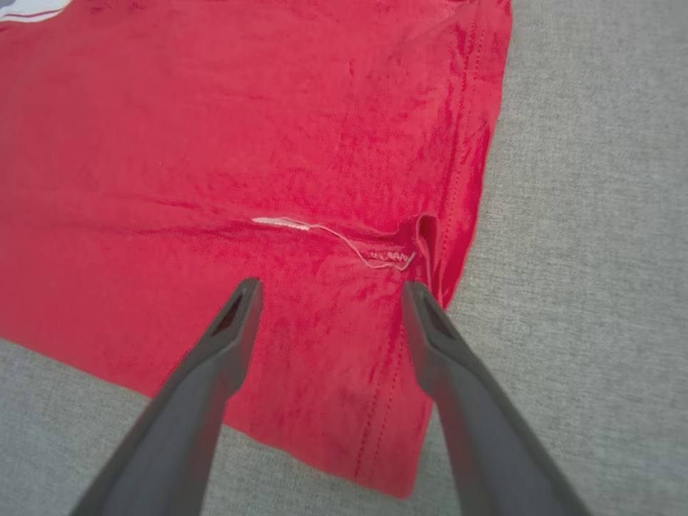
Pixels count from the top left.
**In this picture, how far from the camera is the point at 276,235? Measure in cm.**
15.8 cm

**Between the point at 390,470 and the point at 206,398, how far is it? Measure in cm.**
8.8 cm

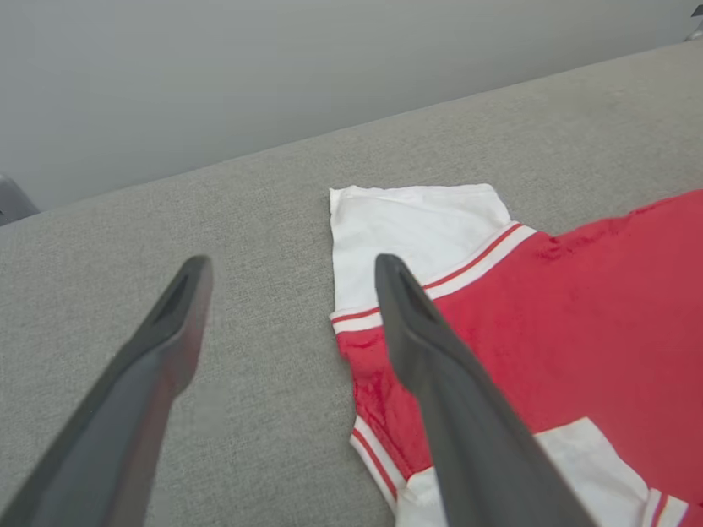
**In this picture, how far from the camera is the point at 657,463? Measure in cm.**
25.5 cm

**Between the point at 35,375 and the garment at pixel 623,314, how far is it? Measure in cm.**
39.5 cm

